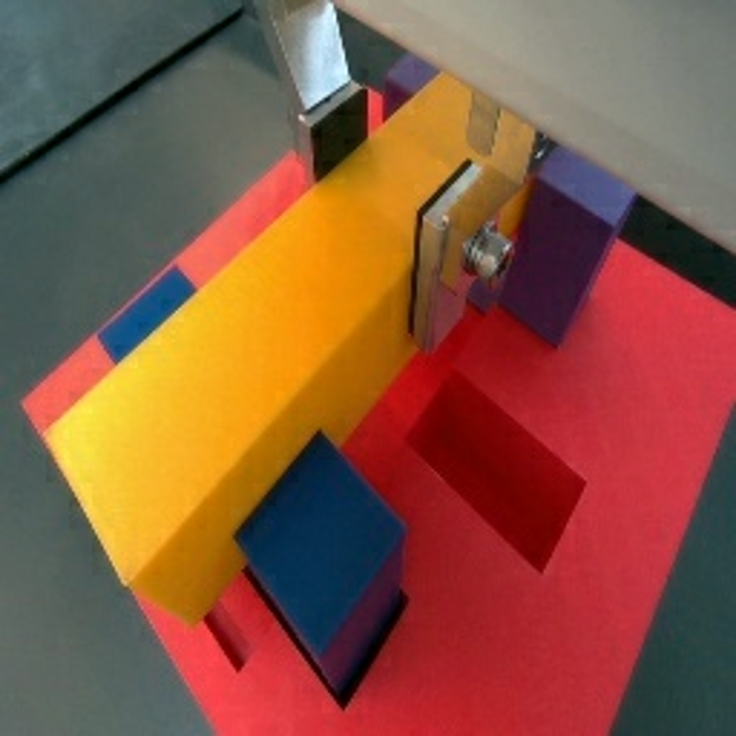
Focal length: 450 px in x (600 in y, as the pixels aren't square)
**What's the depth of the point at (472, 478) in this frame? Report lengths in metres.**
0.214 metres

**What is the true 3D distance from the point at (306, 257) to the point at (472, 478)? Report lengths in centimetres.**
13.2 centimetres

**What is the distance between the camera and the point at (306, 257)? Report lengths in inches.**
4.7 inches

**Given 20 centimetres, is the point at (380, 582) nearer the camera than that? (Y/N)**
Y

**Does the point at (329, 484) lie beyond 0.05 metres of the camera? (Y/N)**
Y

